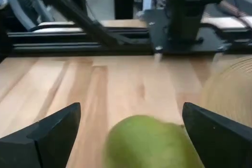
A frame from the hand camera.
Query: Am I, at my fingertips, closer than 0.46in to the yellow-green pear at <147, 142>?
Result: nope
